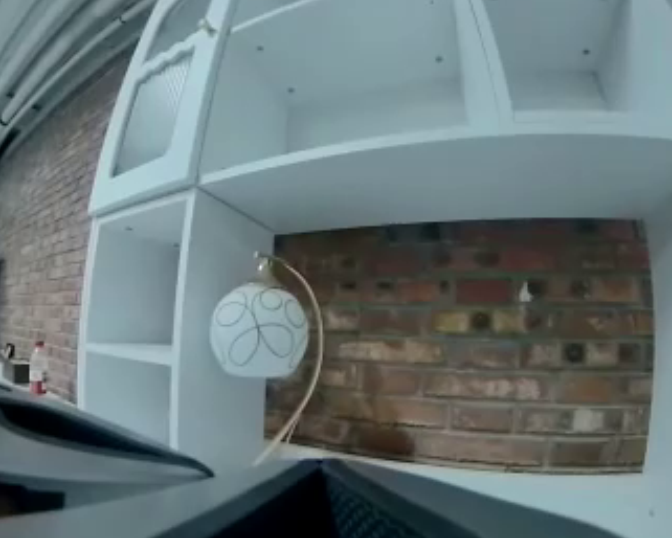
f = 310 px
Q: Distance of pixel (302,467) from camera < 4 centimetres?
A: no
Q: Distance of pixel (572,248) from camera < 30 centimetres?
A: no
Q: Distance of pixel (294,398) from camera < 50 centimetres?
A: no
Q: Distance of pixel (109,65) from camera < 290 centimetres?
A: yes
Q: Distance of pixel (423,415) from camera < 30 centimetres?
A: no
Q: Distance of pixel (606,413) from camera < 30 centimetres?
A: no
